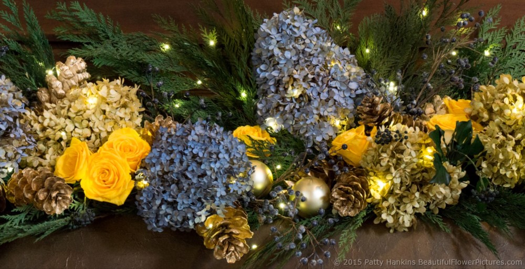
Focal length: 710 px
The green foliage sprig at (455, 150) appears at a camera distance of 0.98 m.
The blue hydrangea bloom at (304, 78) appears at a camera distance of 1.05 m.
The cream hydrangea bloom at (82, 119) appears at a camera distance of 1.04 m.
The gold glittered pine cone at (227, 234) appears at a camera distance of 0.97 m.
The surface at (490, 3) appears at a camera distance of 1.21 m.
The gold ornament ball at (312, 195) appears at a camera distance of 1.02 m.
